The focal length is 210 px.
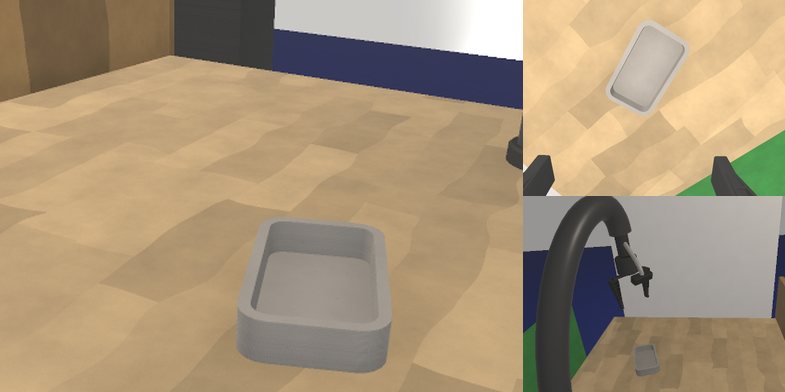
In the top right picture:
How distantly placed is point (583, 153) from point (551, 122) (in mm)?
91

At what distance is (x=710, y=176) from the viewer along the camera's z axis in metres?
0.800

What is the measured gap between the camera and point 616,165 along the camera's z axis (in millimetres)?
447

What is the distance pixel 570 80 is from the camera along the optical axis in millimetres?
385

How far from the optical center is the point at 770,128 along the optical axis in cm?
41.4

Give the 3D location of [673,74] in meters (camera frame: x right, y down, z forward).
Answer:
(0.032, -0.038, 0.350)

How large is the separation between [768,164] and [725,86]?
0.440 m

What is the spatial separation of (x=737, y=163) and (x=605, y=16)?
0.677 metres

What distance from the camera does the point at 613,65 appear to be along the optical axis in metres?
0.374

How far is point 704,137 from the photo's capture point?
42.3 cm

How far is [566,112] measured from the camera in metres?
0.406

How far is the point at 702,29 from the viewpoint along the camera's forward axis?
35.2 cm

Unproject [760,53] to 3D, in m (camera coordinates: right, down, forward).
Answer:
(0.183, -0.077, 0.365)

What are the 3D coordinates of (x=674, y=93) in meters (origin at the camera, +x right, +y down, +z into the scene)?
(0.038, -0.008, 0.391)

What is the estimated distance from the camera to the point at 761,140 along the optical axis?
1.389ft

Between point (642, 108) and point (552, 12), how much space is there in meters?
0.223
